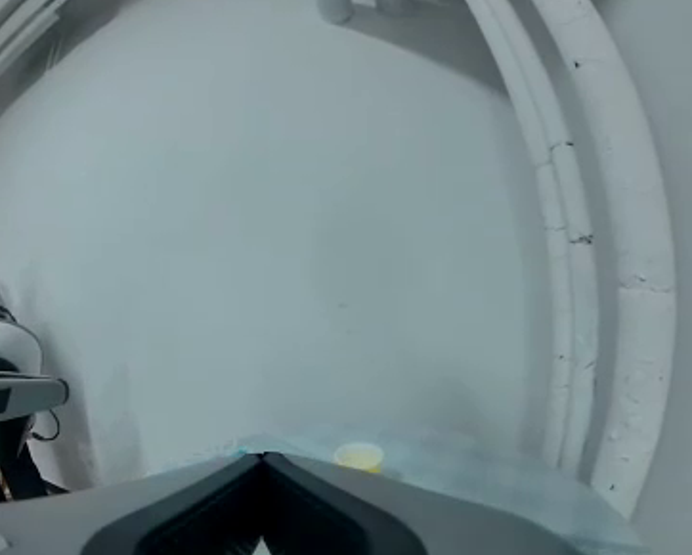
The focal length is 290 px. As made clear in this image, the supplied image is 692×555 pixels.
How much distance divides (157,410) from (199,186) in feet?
2.76

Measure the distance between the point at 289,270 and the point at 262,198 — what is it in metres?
0.25

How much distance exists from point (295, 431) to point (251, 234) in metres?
0.59

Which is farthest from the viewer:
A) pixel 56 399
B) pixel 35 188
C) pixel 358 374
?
pixel 35 188

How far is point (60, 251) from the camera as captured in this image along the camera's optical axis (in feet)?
2.99

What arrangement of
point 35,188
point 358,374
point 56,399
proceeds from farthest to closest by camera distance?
point 35,188, point 358,374, point 56,399

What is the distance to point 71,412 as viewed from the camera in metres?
0.86

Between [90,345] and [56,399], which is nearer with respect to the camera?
[56,399]

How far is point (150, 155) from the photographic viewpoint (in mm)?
900

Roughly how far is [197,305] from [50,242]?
931 millimetres

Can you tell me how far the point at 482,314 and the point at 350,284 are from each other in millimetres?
382

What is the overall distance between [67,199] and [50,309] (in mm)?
535

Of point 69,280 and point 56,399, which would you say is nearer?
point 56,399

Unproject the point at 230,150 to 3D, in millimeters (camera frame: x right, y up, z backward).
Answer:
(-364, 435, -880)

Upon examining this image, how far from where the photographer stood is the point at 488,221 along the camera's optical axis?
82.4cm

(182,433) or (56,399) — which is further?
(182,433)

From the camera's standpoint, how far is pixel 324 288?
84.1 centimetres

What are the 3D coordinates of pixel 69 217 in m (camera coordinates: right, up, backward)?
(-1.201, 0.318, -0.916)

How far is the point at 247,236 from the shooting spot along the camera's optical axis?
86.2cm

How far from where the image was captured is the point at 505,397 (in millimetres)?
791

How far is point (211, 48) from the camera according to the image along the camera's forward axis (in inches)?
35.73

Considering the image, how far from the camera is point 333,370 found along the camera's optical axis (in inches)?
32.44

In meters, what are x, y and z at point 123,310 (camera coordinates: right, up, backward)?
(-0.832, -0.111, -0.874)
